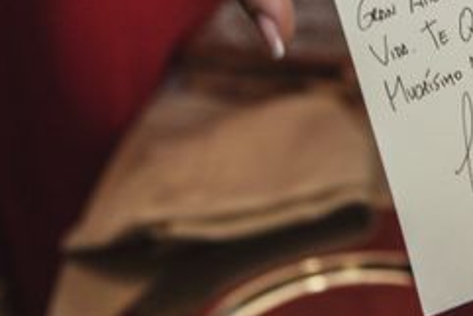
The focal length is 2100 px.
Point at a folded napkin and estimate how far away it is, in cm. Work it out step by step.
Position in the image: (230, 171)
Edges: (65, 238), (367, 140)
Size in pixels = sqrt((367 - 65)^2 + (238 - 140)^2) = 318 px
Actual size ≈ 15.5 cm
Depth = focal length * actual size / size in pixels = 2100 * 15.5 / 318 = 102.4 cm
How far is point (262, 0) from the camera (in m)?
0.72
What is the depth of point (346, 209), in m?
1.02
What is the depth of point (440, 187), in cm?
74.0
